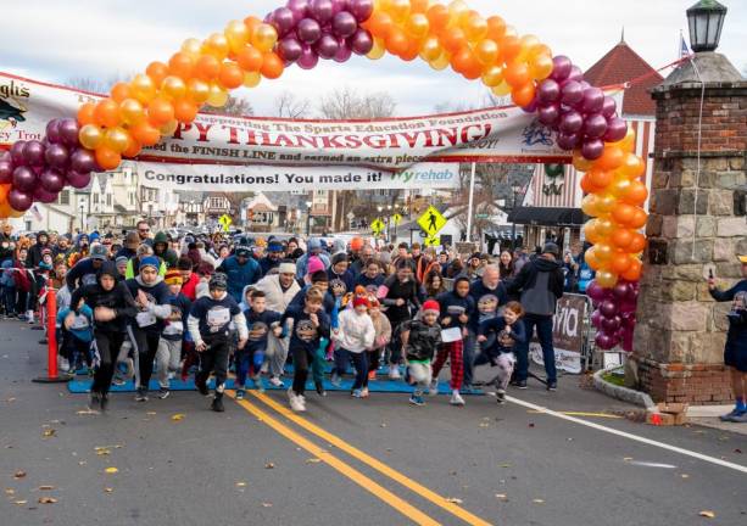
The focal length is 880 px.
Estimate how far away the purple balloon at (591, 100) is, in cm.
1143.8
